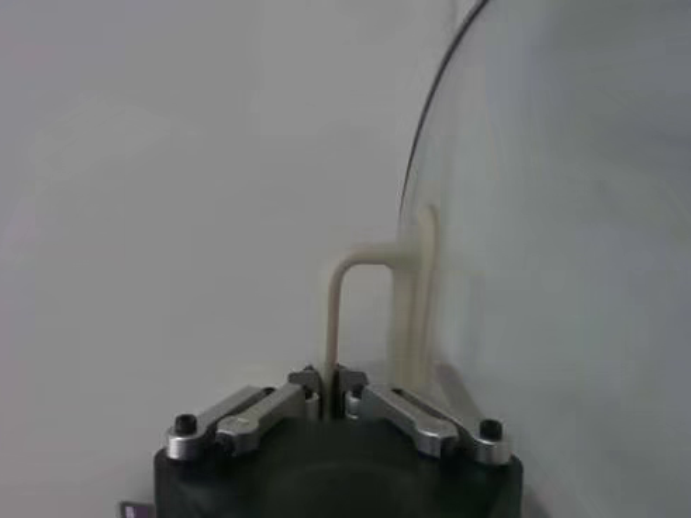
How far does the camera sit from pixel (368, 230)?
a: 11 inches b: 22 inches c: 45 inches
b: 22 inches
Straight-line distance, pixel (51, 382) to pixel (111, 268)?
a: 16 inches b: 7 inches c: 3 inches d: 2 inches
b: 7 inches
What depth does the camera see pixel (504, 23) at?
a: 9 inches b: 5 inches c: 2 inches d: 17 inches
d: 17 inches
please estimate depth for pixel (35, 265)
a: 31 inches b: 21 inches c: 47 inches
b: 21 inches
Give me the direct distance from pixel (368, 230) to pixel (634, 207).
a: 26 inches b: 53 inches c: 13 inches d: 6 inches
c: 13 inches
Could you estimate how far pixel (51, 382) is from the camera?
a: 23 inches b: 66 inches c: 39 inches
a: 23 inches
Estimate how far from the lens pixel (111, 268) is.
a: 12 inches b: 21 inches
b: 21 inches
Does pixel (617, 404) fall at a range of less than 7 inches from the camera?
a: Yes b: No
b: No
